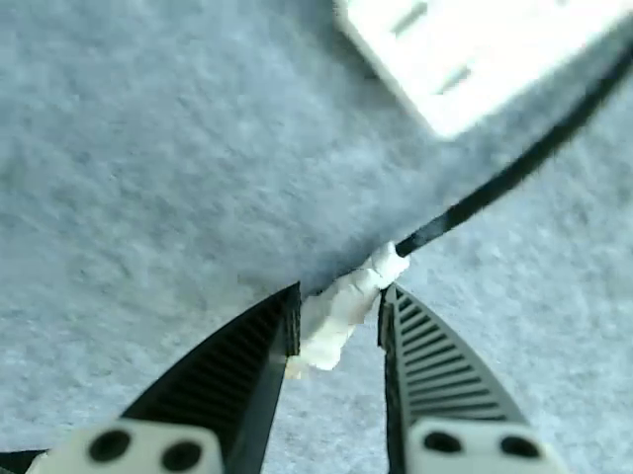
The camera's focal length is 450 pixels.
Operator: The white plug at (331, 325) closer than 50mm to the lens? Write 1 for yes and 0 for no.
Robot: 0
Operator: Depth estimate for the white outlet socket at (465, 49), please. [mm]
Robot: The depth is 76mm.
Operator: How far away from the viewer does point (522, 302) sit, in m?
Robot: Roughly 0.128m.
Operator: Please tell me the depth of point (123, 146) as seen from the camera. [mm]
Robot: About 115mm.
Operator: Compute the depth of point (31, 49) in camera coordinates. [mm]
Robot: I'd say 103mm.
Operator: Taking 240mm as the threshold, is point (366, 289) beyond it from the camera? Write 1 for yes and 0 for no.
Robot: 0
